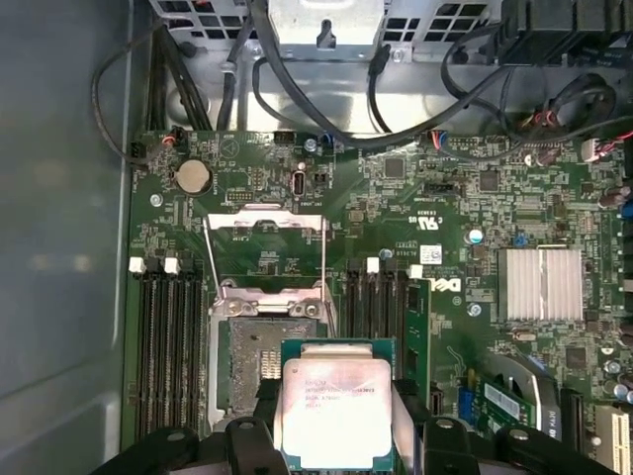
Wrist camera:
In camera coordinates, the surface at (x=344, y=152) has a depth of 24.2 cm.
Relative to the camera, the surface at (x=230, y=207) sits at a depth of 24.1 cm.
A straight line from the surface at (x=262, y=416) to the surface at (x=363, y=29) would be 15.3 cm long.
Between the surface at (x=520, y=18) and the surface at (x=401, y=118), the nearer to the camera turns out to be the surface at (x=520, y=18).
